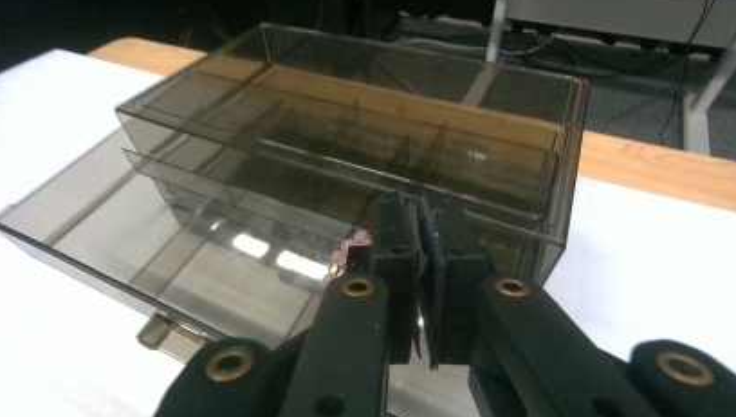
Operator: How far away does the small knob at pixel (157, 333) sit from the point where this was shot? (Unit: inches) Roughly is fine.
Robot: 6 in.
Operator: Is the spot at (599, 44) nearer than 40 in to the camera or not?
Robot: No.
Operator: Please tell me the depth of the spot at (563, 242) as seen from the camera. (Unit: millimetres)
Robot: 141 mm.
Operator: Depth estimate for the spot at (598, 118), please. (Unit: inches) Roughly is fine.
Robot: 56 in.
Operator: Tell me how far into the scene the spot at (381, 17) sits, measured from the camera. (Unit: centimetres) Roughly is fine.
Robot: 172 cm.
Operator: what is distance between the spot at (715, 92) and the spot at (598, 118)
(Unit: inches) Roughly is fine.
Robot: 15 in.
